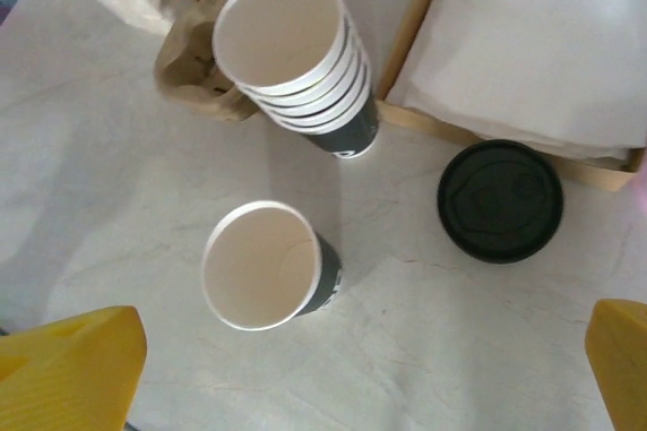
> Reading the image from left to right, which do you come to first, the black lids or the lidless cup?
the lidless cup
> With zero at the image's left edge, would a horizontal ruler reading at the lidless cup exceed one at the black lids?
no
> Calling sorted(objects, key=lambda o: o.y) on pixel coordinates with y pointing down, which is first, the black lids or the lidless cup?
the black lids
